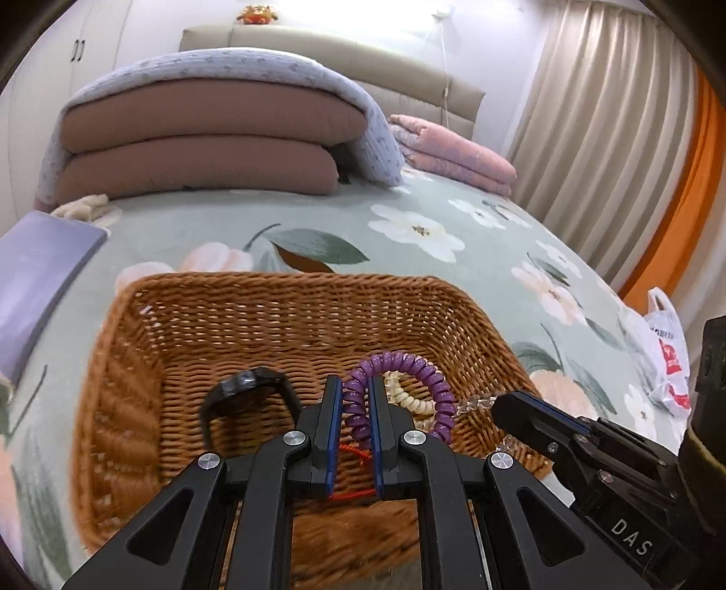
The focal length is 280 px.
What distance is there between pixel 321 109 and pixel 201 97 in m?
0.226

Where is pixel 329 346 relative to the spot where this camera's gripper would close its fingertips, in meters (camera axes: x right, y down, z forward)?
(-0.023, -0.006, 0.094)

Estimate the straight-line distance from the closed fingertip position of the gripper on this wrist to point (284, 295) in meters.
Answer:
0.097

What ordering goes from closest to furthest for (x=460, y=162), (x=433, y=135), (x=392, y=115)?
1. (x=433, y=135)
2. (x=460, y=162)
3. (x=392, y=115)

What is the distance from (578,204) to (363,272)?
1.733 meters

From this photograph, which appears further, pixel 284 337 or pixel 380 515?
pixel 284 337

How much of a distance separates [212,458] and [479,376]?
0.204m

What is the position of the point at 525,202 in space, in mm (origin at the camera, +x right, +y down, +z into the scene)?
(1216, -782, 1654)

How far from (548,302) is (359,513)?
1.623 ft

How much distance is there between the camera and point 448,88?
4.182 ft

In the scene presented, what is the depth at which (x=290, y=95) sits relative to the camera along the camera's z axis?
387 mm

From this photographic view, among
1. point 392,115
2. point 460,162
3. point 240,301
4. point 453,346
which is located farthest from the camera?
point 392,115

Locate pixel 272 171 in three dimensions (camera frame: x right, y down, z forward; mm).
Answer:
(-157, -256, 453)

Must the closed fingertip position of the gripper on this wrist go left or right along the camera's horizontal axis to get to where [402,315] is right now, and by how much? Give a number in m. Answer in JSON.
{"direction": "right", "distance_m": 0.040}

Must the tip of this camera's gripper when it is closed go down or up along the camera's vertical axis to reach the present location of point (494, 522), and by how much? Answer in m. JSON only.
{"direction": "down", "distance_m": 0.017}

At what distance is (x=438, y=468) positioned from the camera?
2.49 inches

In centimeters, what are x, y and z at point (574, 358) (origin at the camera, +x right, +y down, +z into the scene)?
(33.4, 7.3, 33.2)

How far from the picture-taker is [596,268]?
119.3cm

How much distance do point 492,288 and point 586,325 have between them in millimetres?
264

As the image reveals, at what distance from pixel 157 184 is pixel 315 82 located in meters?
0.342

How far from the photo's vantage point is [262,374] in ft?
0.452

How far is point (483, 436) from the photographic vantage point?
0.186 m

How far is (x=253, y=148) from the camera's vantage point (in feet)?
1.376

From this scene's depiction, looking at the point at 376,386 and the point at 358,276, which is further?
the point at 358,276

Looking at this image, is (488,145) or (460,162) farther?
(488,145)

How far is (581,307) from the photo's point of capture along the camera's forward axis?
1.620 ft

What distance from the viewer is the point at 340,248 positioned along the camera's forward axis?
377mm
